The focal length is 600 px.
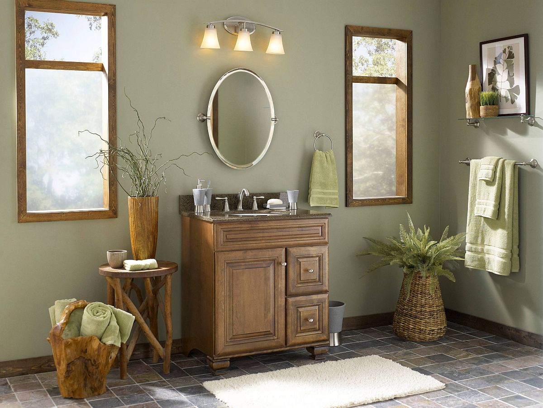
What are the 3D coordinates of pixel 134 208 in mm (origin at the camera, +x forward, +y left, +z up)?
(3238, 740, -22)

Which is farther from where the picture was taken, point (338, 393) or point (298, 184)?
point (298, 184)

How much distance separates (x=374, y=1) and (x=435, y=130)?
1025 millimetres

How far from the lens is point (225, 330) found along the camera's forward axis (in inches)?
126

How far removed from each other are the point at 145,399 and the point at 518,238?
2414mm

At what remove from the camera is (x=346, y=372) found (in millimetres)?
3242

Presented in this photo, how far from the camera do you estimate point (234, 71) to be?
368 centimetres

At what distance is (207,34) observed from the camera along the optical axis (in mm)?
3541

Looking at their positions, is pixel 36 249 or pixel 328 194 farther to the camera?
pixel 328 194

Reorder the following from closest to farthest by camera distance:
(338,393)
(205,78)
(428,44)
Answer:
(338,393)
(205,78)
(428,44)

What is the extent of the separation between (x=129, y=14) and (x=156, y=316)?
174cm

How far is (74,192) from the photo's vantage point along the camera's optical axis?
3420 millimetres

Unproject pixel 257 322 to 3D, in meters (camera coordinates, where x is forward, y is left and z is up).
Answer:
(3.29, 0.08, -0.65)

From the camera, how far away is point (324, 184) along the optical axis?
3924 millimetres

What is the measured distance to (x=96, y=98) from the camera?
3.46 m

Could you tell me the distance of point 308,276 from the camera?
3.42 meters

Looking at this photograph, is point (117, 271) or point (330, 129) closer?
point (117, 271)

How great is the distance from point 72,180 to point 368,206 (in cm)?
197

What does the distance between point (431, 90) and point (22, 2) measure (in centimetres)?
276

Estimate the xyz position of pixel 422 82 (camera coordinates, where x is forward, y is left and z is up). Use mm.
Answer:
(4305, -1085, 872)

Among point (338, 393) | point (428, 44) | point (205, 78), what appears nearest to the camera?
point (338, 393)

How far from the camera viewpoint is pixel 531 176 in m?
3.69

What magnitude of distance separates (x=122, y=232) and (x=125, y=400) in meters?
1.00
